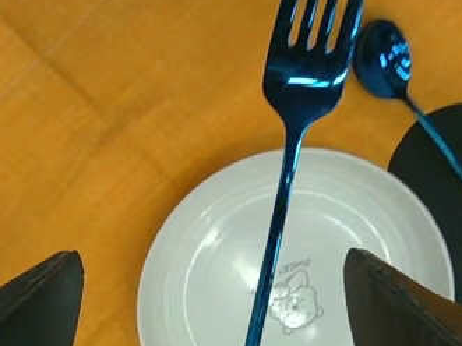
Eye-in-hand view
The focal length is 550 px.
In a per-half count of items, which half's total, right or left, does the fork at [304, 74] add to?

right

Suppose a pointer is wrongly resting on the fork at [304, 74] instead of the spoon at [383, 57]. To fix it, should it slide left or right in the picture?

right

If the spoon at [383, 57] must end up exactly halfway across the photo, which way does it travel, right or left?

left

